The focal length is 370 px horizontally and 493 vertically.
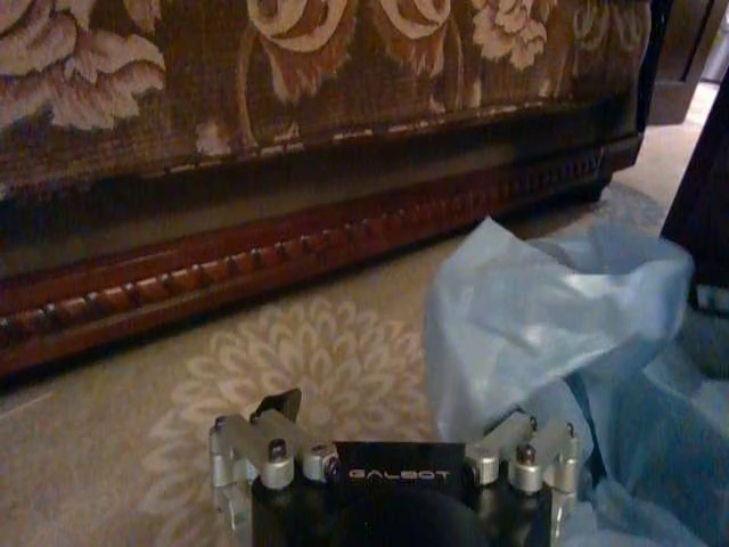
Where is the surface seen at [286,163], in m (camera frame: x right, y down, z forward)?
(-0.122, -0.125, 0.540)

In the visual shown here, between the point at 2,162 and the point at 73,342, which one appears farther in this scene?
the point at 73,342

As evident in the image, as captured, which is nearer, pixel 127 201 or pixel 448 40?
pixel 127 201

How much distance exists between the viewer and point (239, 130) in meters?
0.41

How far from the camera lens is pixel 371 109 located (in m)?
0.49

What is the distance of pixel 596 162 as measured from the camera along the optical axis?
1.07 m

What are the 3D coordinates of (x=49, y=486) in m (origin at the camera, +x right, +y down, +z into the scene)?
(-0.376, 0.183, 0.432)

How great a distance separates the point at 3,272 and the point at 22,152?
0.16 meters

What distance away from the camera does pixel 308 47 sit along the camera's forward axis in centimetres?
42.1

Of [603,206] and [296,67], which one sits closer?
[296,67]

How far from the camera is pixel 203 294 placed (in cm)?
53.3

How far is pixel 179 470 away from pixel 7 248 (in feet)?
0.86

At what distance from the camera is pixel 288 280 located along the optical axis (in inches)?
24.09

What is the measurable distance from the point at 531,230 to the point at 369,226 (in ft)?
1.81

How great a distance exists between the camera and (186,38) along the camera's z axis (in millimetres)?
355

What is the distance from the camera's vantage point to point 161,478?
448mm

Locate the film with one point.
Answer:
[547, 320]

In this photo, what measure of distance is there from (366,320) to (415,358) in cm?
10.9
